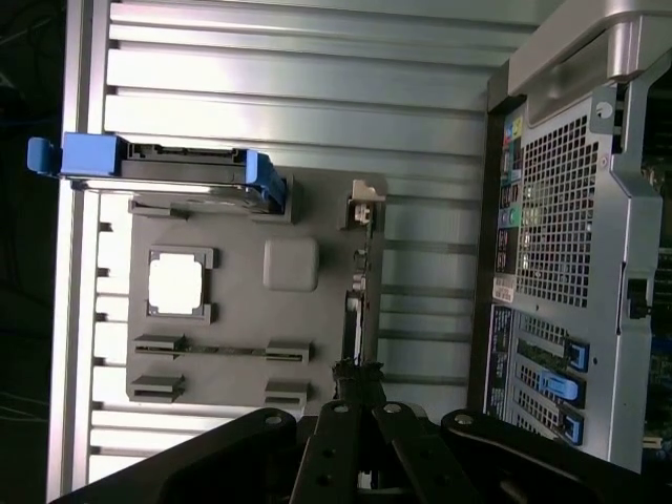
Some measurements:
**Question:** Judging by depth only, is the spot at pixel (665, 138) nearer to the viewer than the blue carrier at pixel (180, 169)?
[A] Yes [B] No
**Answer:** [B] No

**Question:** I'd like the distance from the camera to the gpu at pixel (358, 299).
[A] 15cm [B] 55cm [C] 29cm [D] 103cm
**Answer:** [C] 29cm

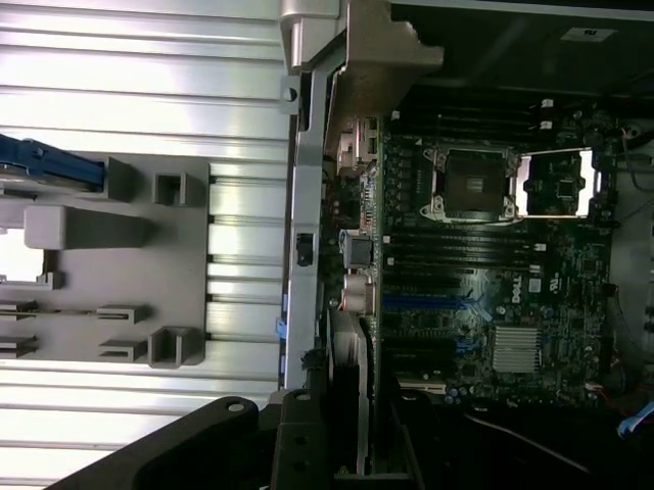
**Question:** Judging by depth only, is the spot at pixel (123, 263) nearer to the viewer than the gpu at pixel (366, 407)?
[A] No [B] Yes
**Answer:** [A] No

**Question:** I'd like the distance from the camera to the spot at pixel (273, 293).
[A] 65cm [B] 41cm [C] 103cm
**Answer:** [B] 41cm

